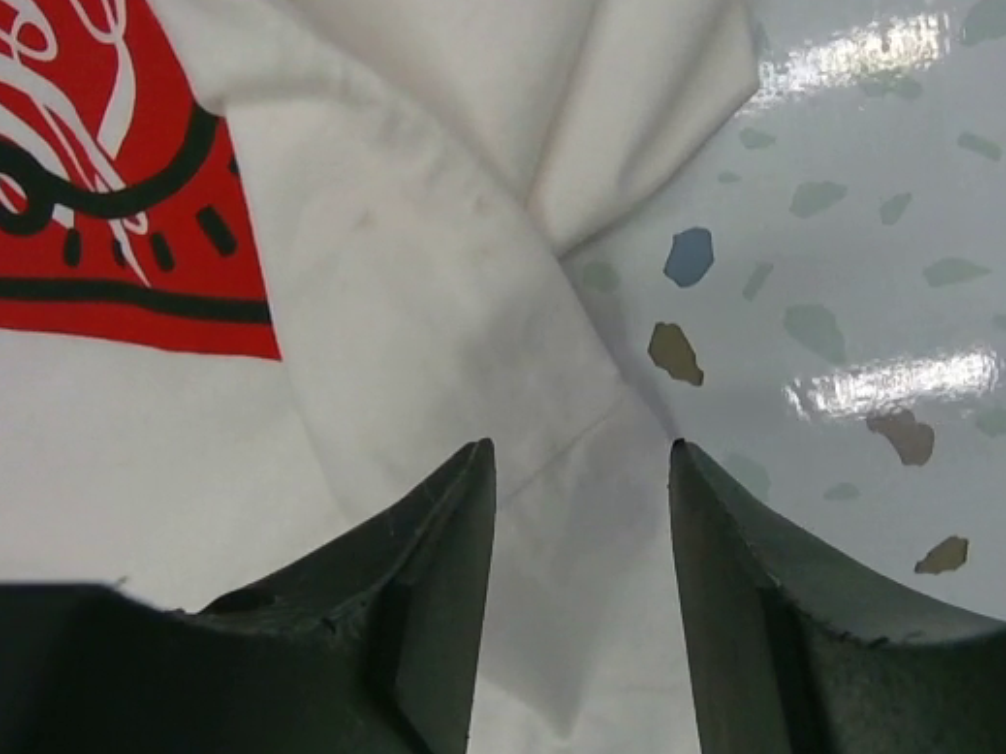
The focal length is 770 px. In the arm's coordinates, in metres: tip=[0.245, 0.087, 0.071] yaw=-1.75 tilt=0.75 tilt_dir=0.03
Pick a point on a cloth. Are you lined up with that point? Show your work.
Cloth: pixel (194, 402)
Spot straight below the gripper: (625, 403)
Gap right in the image ≈ -0.134 m
Gap up in the image ≈ -0.005 m
Image right, in the arm's axes = (cos(yaw), sin(yaw)) = (cos(-1.75), sin(-1.75)) = (-0.178, -0.984)
Image up, in the arm's axes = (-sin(yaw), cos(yaw)) = (0.984, -0.178)
Move = gap right * image right + gap up * image up = -0.134 * (-0.178, -0.984) + (-0.005) * (0.984, -0.178) = (0.019, 0.133) m
New position = tip + move = (0.245, 0.087) + (0.019, 0.133) = (0.264, 0.220) m
Length of the move = sqrt(0.019^2 + 0.133^2) = 0.134 m
Lined up (within 0.02 m)? 0.134 >= 0.02, so no
